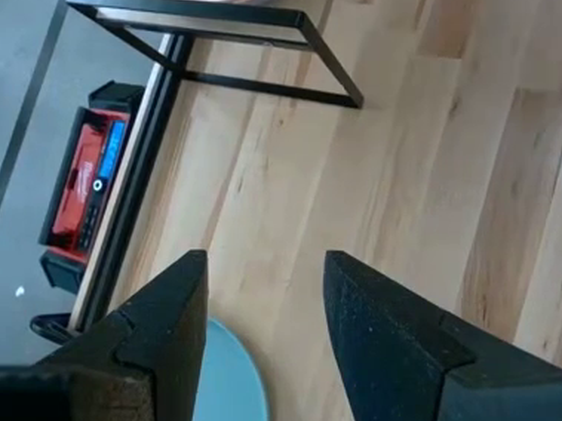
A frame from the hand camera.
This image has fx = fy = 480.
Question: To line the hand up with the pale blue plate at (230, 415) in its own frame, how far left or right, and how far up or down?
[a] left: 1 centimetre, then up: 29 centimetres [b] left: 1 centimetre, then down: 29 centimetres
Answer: b

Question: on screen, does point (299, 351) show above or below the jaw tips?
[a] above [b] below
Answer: b

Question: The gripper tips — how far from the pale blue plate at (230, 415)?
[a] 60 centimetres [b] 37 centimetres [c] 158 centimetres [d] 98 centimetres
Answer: b

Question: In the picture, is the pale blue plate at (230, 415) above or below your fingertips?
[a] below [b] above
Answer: a

